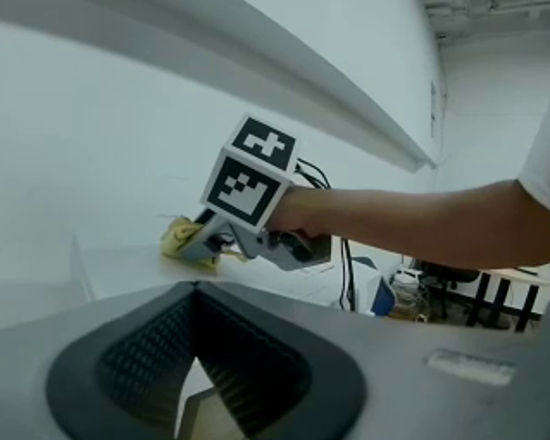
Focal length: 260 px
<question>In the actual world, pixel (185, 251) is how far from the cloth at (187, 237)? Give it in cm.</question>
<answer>1.9 centimeters</answer>
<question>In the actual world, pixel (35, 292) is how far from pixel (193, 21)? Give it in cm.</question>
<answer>73.0 centimeters</answer>
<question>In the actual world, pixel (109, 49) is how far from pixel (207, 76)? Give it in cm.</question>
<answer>26.1 centimeters</answer>
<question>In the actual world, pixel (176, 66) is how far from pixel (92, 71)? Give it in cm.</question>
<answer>20.6 centimeters</answer>
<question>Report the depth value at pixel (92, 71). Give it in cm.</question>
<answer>36.1 centimeters</answer>
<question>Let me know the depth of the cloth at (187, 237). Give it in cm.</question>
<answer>32.0 centimeters</answer>
